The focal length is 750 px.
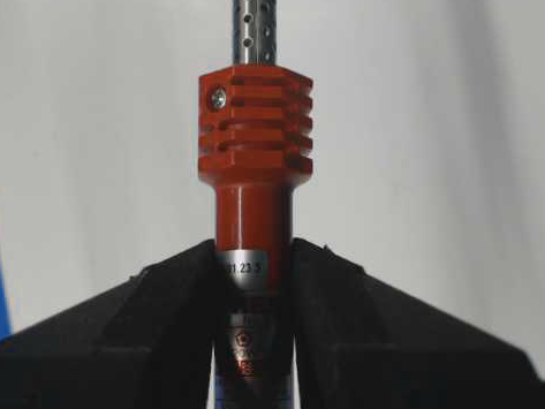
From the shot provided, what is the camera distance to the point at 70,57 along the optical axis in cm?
27.0

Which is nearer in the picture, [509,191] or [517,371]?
[517,371]

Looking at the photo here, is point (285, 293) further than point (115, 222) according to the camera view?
No

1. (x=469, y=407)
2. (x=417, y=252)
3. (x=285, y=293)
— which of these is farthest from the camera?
(x=417, y=252)

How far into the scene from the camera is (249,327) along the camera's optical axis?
145 mm

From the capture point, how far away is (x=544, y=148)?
0.268 metres

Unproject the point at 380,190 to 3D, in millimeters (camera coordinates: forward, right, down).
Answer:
(267, 38, -5)

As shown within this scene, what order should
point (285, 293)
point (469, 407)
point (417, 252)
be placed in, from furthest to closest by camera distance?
point (417, 252) > point (285, 293) > point (469, 407)

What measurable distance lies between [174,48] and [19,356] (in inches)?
8.01

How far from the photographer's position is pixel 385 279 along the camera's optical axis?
0.872ft

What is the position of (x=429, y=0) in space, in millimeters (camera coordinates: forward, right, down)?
(271, 56, -72)

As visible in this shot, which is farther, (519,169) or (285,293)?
(519,169)

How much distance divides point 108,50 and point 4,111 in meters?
0.044

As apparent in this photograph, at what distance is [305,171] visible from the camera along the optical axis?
0.153 metres

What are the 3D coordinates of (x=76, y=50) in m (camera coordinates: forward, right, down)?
(0.270, -0.070, -0.056)

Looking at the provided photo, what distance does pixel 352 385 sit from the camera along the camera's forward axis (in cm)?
7.7

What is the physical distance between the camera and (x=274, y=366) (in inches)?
5.69

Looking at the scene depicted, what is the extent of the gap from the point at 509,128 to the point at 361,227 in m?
0.063

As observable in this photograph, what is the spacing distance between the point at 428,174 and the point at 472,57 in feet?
0.147

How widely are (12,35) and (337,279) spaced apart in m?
0.199

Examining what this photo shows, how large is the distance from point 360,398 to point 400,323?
2.0cm

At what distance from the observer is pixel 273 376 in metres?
0.144

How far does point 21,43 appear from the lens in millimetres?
271
